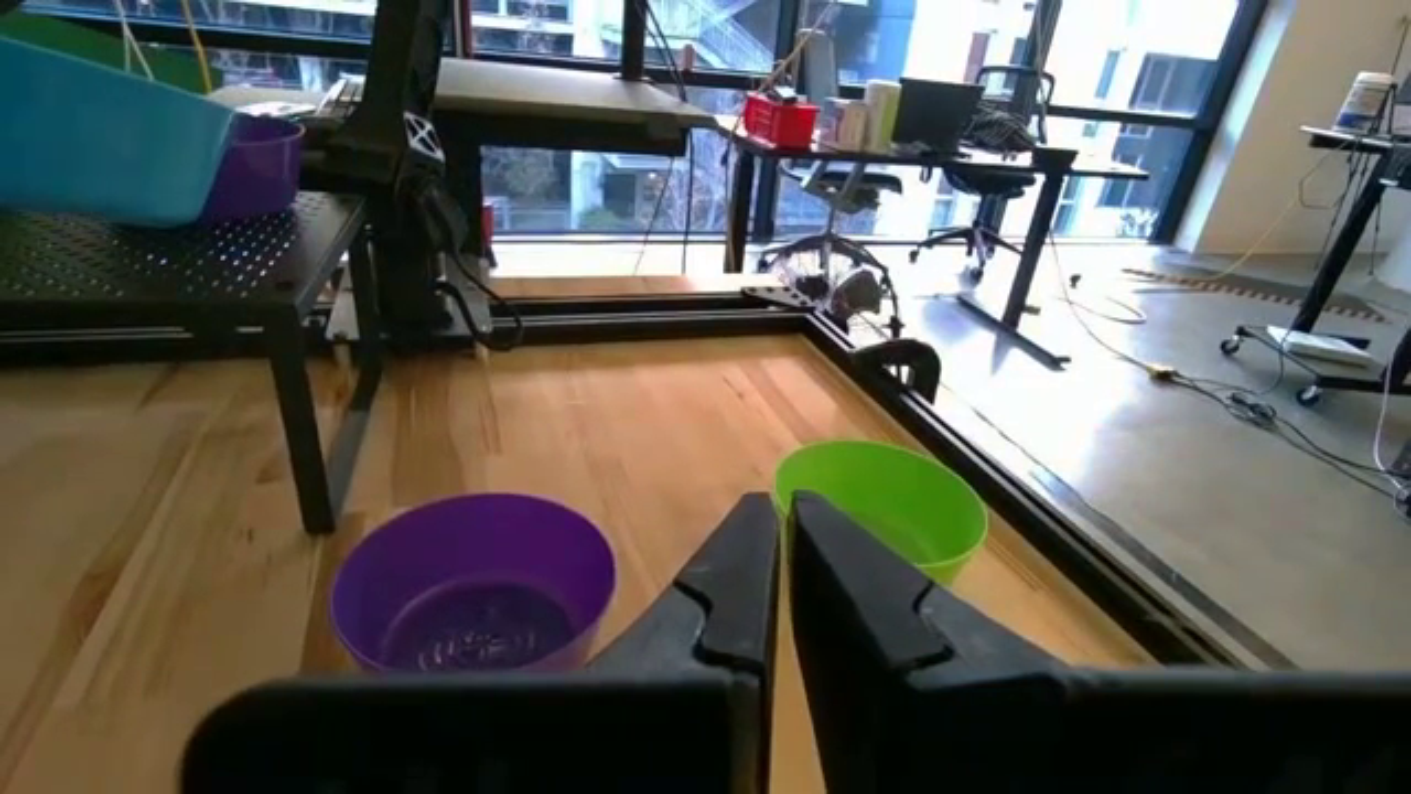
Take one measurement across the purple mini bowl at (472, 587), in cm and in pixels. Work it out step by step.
True size: about 11.8 cm
Edge pixels: (336, 583), (614, 583)
Size in pixels = 614 - 336 = 278 px
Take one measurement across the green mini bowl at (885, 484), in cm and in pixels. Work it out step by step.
True size: about 11.6 cm
Edge pixels: (788, 457), (981, 540)
Size in pixels = sqrt((981 - 788)^2 + (540 - 457)^2) = 210 px
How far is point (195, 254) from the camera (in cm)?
36.2
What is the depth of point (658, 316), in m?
0.683
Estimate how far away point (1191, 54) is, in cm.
440.1
